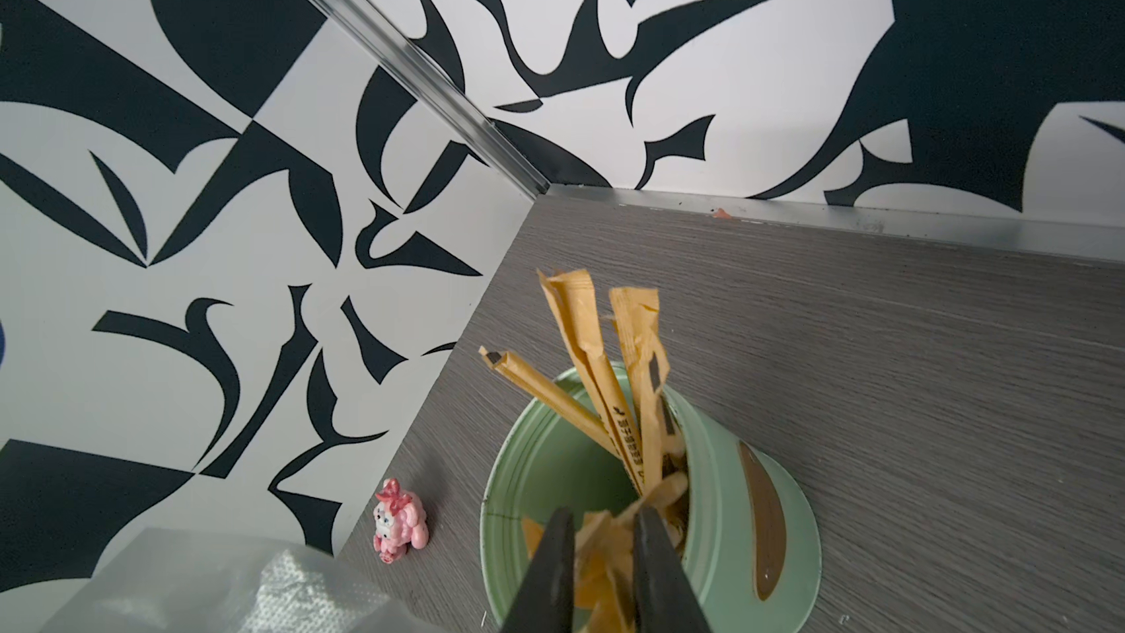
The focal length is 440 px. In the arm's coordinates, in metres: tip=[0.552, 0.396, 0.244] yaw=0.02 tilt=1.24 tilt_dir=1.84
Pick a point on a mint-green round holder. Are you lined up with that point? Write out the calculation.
Mint-green round holder: pixel (552, 470)
Going straight down, the gripper lands at: (855, 616)
Error right in the picture ≈ -0.098 m
Error up in the picture ≈ 0.051 m
Picture right, in the arm's axes = (cos(yaw), sin(yaw)) = (cos(0.02), sin(0.02)) = (1.000, 0.020)
Picture up, in the arm's axes = (-sin(yaw), cos(yaw)) = (-0.020, 1.000)
Move = error right * picture right + error up * picture up = -0.098 * (1.000, 0.020) + 0.051 * (-0.020, 1.000) = (-0.099, 0.049) m
Target = tip + move = (0.552, 0.396) + (-0.099, 0.049) = (0.453, 0.445) m
Length of the move = sqrt((-0.099)^2 + 0.049^2) = 0.110 m
Lined up (within 0.02 m)? 0.110 >= 0.02, so no
